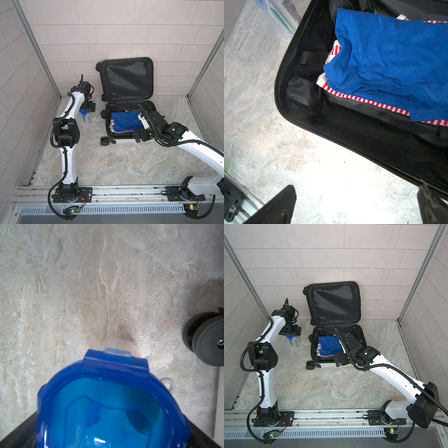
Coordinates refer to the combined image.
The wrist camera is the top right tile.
(1) For alignment with the red-and-white striped garment near column 374, row 101, what lateral step should the arm take?
(A) right by 1.7 inches
(B) left by 1.7 inches
Solution: A
(2) How much more forward travel do the fingers need to be level with the folded blue shirt near column 409, row 64?
(A) 29.2 inches
(B) 18.4 inches
(C) 11.7 inches
(D) 7.4 inches
Solution: D
(3) Quick one: is the folded blue shirt near column 409, row 64 leftward of the tool tip?
(A) No
(B) Yes
Solution: A
(4) The folded blue shirt near column 409, row 64 relative to the end effector axis, up/down, as seen from the wrist camera?
(A) up by 2.8 inches
(B) down by 2.8 inches
Solution: A
(5) Question for the scene: gripper goes 11 inches ahead in its facing direction — is the red-and-white striped garment near column 374, row 101 still beyond it?
(A) No
(B) Yes
Solution: A
